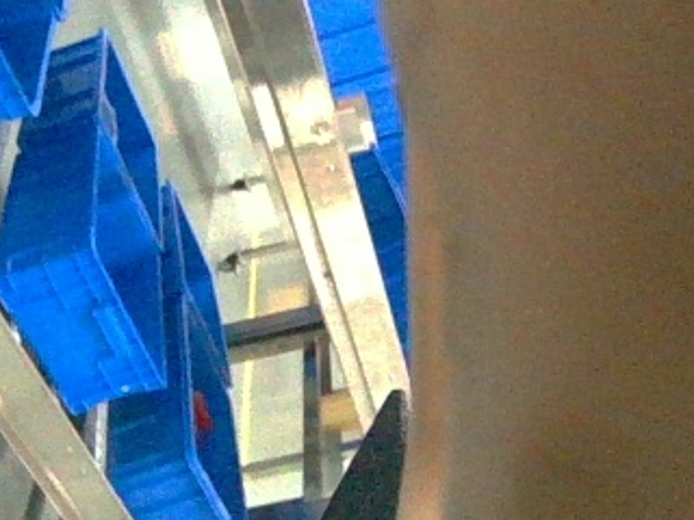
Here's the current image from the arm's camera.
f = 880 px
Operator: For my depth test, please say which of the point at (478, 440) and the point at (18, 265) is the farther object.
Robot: The point at (18, 265), it's more distant.
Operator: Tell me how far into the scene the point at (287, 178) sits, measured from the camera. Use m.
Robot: Around 1.104 meters.
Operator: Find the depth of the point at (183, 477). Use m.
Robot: It's roughly 1.589 meters from the lens.
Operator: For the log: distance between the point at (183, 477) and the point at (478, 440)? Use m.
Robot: 1.602 meters
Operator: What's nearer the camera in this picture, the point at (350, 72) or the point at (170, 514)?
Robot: That would be the point at (350, 72).
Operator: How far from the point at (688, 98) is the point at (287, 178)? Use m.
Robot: I'd say 1.070 meters.
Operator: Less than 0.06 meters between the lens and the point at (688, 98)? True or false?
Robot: true
